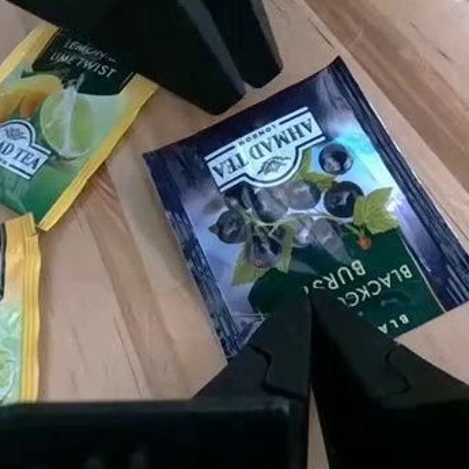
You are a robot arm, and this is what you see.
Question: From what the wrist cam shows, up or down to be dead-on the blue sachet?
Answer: up

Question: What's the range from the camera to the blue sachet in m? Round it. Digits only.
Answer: 0.10

